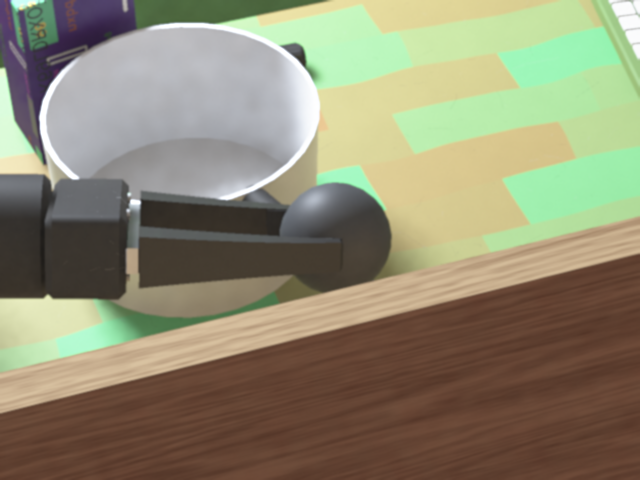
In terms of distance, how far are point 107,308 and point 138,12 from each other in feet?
2.23

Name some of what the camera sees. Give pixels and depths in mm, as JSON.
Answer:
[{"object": "ball", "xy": [346, 223], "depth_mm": 836}]

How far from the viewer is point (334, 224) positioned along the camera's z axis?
2.741ft

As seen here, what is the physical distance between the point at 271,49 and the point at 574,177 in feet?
0.86

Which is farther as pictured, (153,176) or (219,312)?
(153,176)

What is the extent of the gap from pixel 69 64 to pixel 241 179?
0.524 feet

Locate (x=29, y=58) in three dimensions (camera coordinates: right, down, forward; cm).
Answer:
(-21.8, -13.6, 127.9)

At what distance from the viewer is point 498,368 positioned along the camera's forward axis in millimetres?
735

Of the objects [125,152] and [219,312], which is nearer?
[219,312]

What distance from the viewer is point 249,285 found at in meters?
1.24

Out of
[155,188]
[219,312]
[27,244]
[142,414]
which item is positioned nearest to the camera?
[142,414]

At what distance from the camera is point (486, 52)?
1.45 metres

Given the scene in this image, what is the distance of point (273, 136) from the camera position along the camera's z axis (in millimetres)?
1339

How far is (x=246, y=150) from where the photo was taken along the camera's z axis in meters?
1.36

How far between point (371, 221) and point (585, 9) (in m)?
0.71

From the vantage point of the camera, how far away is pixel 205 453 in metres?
0.71

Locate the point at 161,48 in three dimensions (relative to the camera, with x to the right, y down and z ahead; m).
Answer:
(-0.121, -0.147, 1.307)

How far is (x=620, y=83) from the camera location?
1.42 metres
